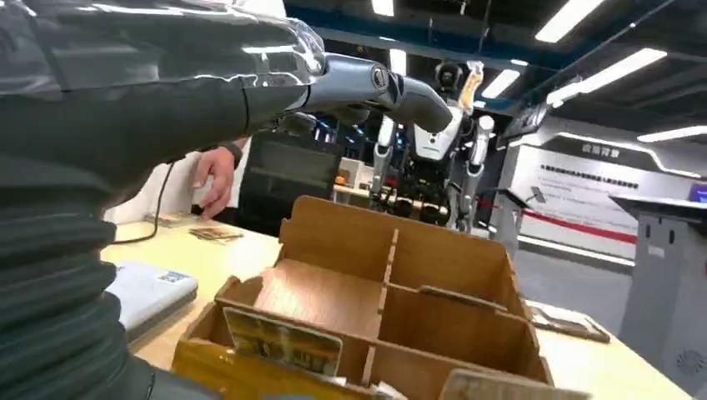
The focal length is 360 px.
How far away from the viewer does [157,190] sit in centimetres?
63.7

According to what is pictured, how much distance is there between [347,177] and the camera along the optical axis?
3202mm

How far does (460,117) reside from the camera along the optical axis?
2111mm

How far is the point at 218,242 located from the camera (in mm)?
591

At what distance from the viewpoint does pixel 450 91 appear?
7.218 feet

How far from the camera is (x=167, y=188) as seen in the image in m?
0.662

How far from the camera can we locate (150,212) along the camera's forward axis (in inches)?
24.67

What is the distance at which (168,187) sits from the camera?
0.664 metres

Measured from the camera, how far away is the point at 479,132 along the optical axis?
209.0cm
